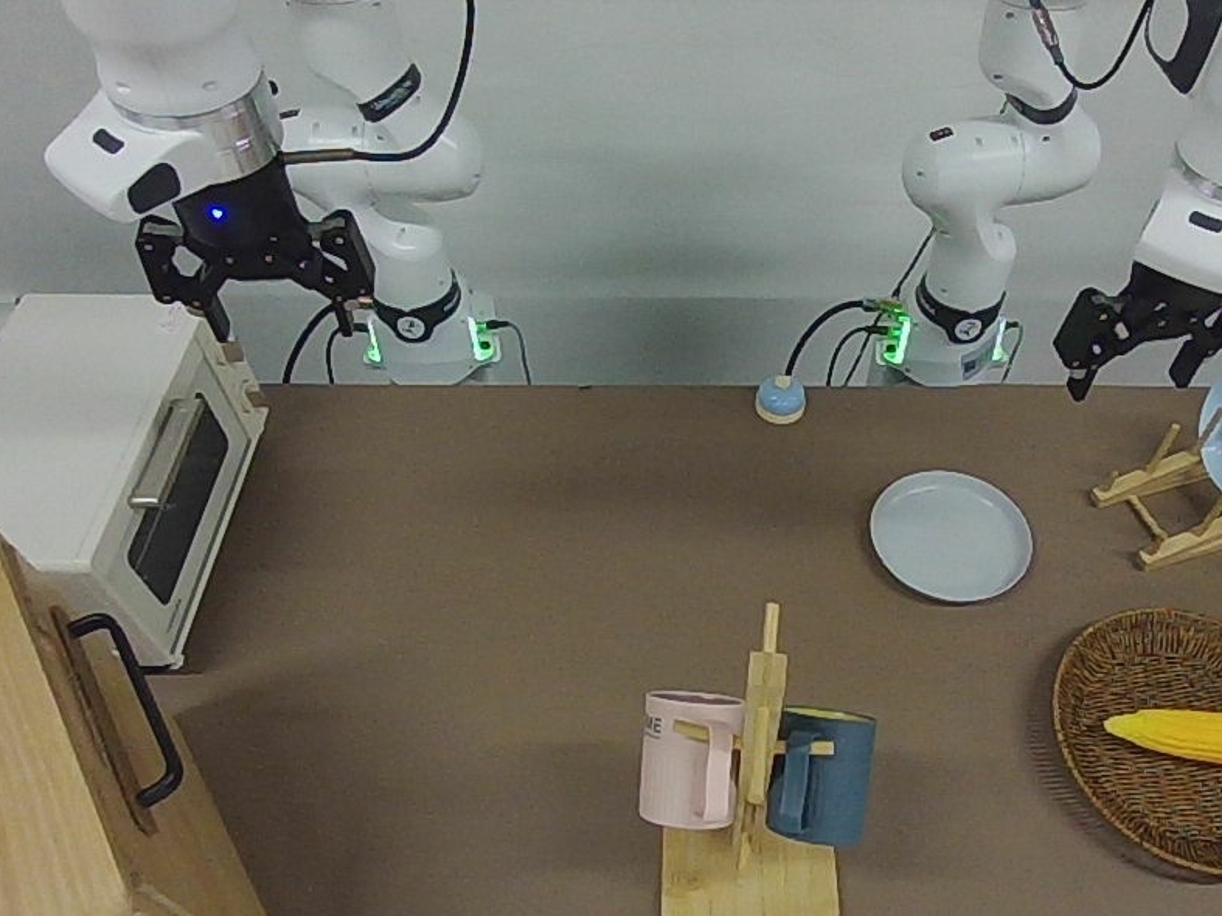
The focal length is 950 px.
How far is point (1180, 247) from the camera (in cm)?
60.7
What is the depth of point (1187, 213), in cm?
61.5
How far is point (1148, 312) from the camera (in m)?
0.716
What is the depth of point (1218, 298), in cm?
67.9
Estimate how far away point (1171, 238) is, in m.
0.610
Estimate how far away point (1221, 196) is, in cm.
60.8
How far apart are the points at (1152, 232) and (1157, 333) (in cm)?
12.8
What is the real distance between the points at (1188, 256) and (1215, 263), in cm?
1.6
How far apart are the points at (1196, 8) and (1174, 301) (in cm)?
18.6
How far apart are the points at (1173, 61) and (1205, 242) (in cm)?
12.1
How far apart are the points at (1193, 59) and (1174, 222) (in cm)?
9.9
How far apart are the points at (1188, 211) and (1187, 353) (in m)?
0.196
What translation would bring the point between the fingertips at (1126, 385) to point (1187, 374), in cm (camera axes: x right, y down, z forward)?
4.4, -0.6, -1.4
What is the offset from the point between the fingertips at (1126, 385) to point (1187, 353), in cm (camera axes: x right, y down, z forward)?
4.1, -2.3, -2.0
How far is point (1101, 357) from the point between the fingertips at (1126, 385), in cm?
7.2
